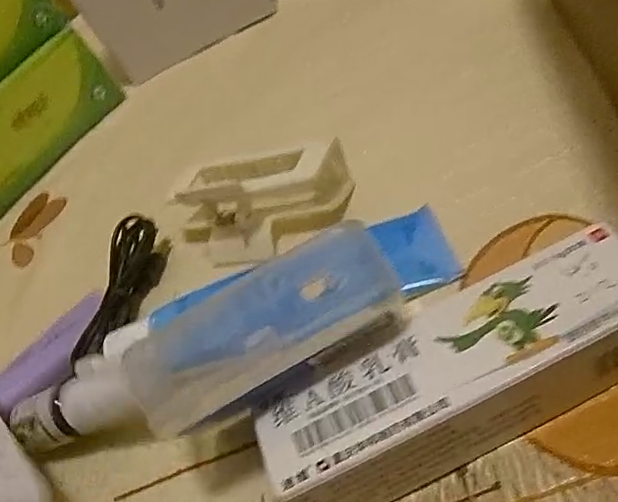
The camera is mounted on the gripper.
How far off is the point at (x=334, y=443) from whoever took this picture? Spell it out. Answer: eighteen centimetres
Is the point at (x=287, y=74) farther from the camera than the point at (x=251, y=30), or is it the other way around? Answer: the point at (x=251, y=30)
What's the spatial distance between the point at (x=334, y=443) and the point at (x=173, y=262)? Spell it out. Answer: seventeen centimetres
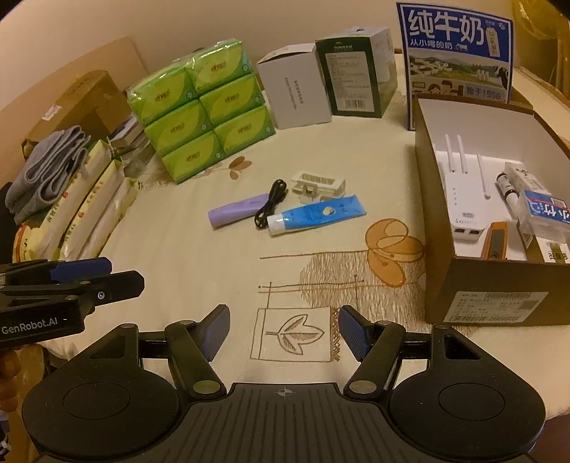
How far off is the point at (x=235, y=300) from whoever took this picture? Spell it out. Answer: thirty-three centimetres
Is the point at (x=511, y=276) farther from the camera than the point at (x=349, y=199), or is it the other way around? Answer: the point at (x=349, y=199)
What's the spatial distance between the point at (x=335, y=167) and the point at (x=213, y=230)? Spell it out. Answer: twenty-four centimetres
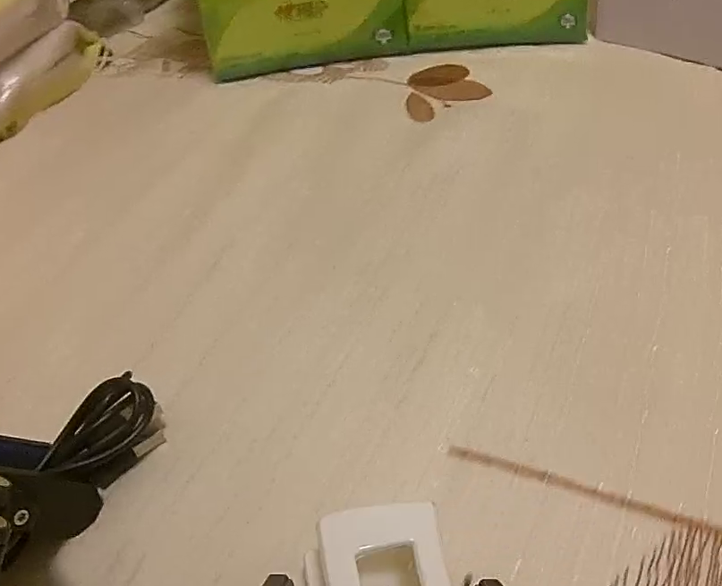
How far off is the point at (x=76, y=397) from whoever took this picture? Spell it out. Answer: twenty-four centimetres
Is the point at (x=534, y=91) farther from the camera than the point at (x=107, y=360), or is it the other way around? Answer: the point at (x=534, y=91)
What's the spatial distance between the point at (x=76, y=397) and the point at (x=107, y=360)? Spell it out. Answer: two centimetres
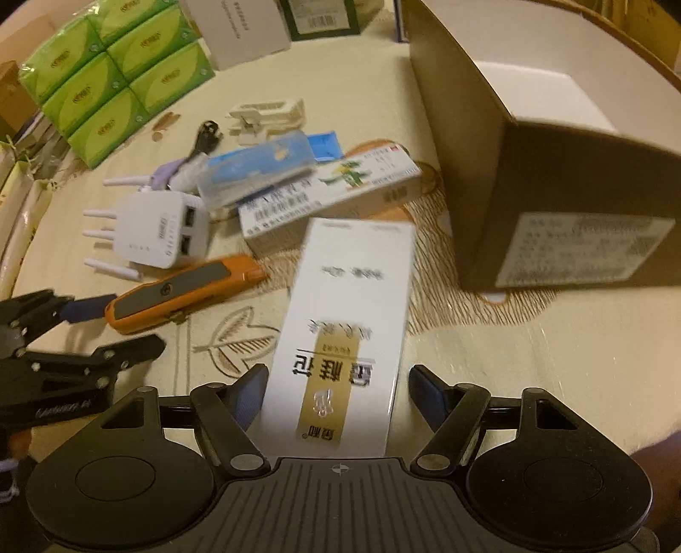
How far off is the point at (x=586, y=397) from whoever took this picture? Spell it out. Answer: fourteen centimetres
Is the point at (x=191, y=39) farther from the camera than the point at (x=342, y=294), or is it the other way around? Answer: the point at (x=191, y=39)
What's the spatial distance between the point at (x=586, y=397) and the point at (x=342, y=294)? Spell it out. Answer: sixteen centimetres
